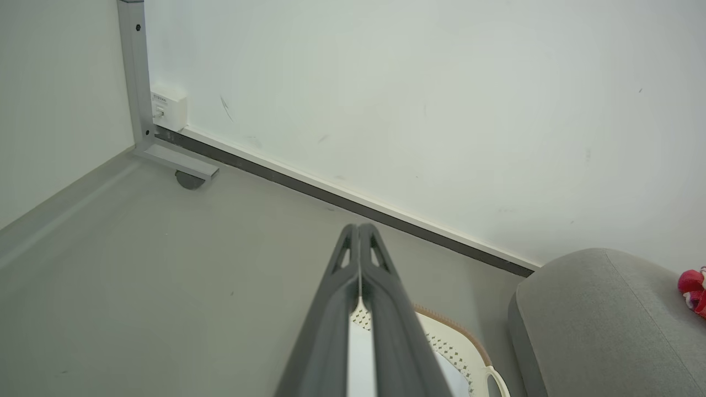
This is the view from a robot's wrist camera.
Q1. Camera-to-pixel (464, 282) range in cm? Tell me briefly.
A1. Somewhere near 81.4 cm.

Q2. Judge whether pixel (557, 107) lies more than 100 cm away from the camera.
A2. No

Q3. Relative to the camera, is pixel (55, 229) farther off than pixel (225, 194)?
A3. No

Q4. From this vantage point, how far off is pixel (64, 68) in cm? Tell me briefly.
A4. 39.1 cm.

